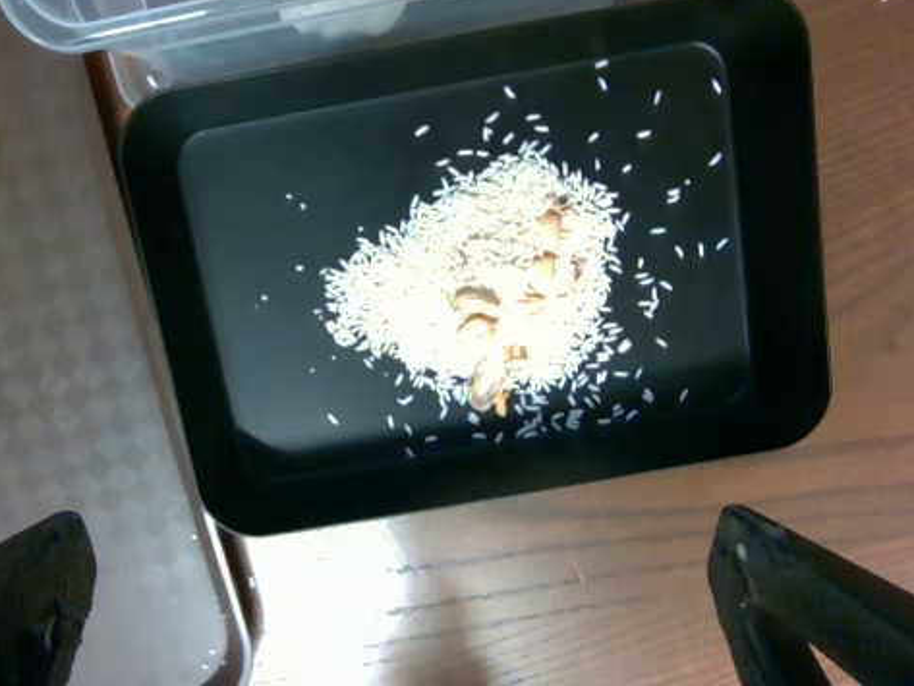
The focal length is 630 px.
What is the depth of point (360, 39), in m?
0.254
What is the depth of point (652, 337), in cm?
29.8
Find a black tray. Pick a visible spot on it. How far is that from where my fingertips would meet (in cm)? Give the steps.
Where the fingertips would meet: at (387, 565), depth ≈ 9.5 cm
Black tray: at (298, 132), depth ≈ 28.1 cm
Forward = object depth − fingertip depth = 28.1 − 9.5 = 18.6 cm
Right of the fingertips ≈ -4.0 cm
Down from the fingertips ≈ -12.6 cm
Straight-line distance = √(forward² + right² + down²) = √(18.6² + (-4.0)² + (-12.6)²) = 22.8 cm
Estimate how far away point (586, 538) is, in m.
0.318
